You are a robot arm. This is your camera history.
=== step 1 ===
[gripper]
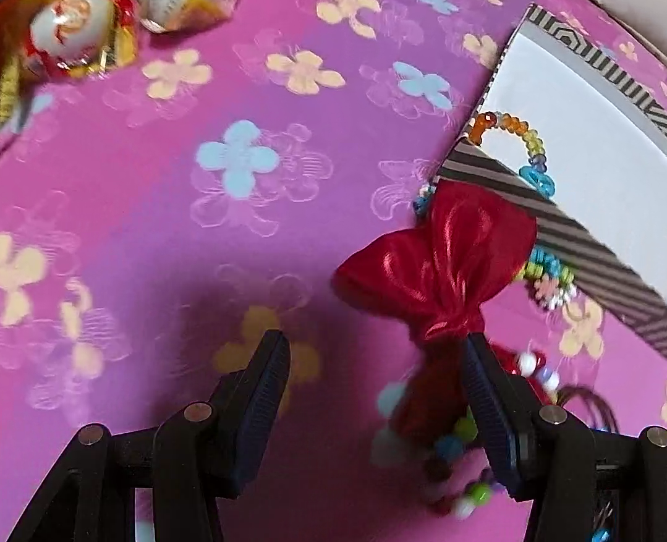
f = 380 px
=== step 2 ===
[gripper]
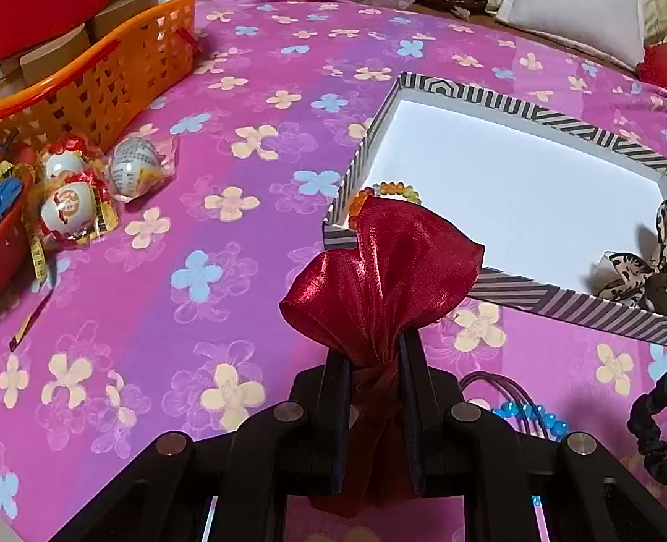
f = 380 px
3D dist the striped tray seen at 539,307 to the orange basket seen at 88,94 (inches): 16.7
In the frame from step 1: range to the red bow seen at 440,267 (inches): 5.4
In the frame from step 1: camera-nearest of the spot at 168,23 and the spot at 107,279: spot at 107,279
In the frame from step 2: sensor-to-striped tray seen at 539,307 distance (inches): 8.8
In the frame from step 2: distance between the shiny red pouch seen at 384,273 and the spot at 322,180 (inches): 8.4
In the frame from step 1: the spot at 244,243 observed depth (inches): 6.0
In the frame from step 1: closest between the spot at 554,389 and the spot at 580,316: spot at 554,389
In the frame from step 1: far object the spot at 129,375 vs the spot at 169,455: spot at 129,375
